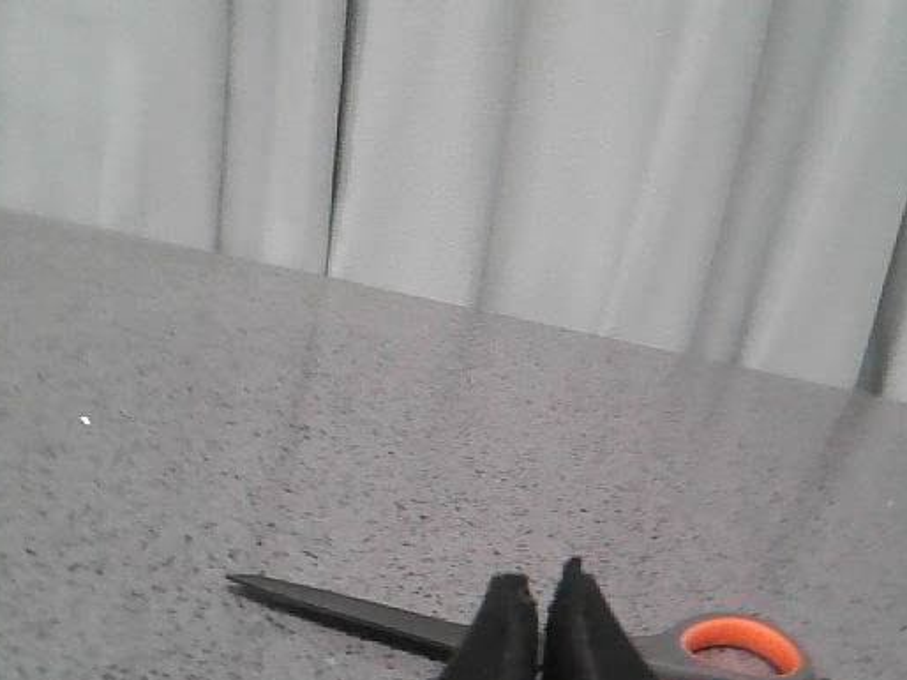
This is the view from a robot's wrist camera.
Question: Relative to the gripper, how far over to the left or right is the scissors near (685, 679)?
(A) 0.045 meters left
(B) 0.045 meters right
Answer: (B)

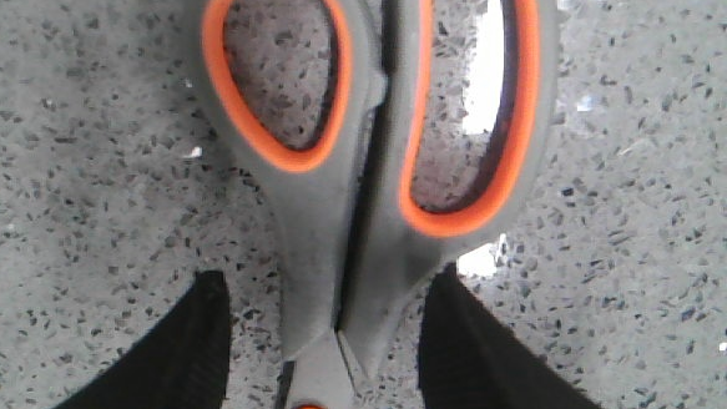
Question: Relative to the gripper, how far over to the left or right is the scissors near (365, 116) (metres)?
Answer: 0.009 meters right

